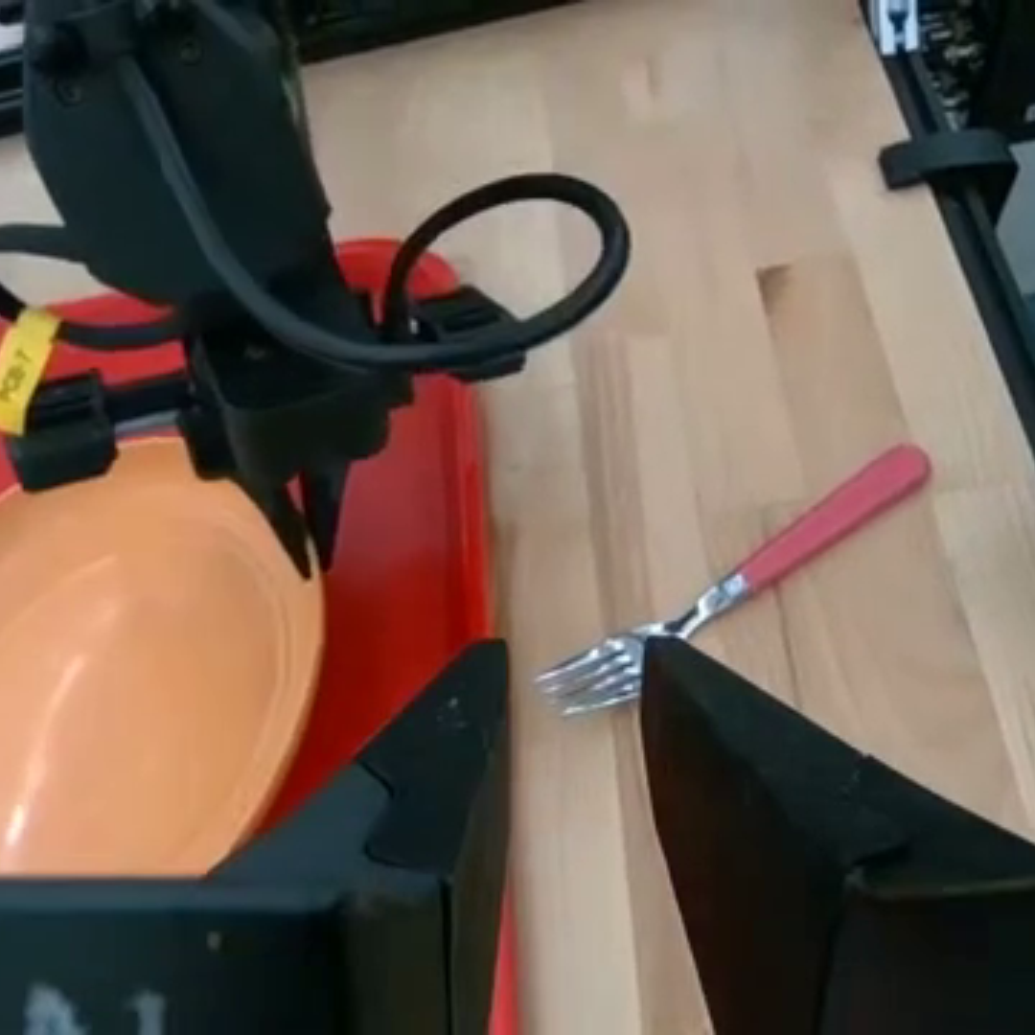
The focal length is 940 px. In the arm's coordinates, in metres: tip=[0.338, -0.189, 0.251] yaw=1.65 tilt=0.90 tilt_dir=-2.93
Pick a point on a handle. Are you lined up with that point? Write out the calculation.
Handle: pixel (895, 475)
Where the gripper would land if lowered vertically: (647, 955)
Gap right in the image ~ 0.118 m
Gap up in the image ~ 0.177 m
Image right, in the arm's axes = (cos(yaw), sin(yaw)) = (cos(1.65), sin(1.65)) = (-0.079, 0.997)
Image up, in the arm's axes = (-sin(yaw), cos(yaw)) = (-0.997, -0.079)
Move = gap right * image right + gap up * image up = 0.118 * (-0.079, 0.997) + 0.177 * (-0.997, -0.079) = (-0.186, 0.104) m
Target = tip + move = (0.338, -0.189) + (-0.186, 0.104) = (0.152, -0.085) m
Length of the move = sqrt((-0.186)**2 + 0.104**2) = 0.213 m
Lined up (within 0.02 m)? 0.213 >= 0.02, so no
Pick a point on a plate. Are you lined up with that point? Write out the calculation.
Plate: pixel (58, 728)
Where the gripper would land if lowered vertically: (647, 955)
Gap right in the image ~ -0.253 m
Gap up in the image ~ 0.099 m
Image right, in the arm's axes = (cos(yaw), sin(yaw)) = (cos(1.65), sin(1.65)) = (-0.079, 0.997)
Image up, in the arm's axes = (-sin(yaw), cos(yaw)) = (-0.997, -0.079)
Move = gap right * image right + gap up * image up = -0.253 * (-0.079, 0.997) + 0.099 * (-0.997, -0.079) = (-0.079, -0.260) m
Target = tip + move = (0.338, -0.189) + (-0.079, -0.260) = (0.259, -0.449) m
Length of the move = sqrt((-0.079)**2 + (-0.260)**2) = 0.272 m
Lined up (within 0.02 m)? 0.272 >= 0.02, so no
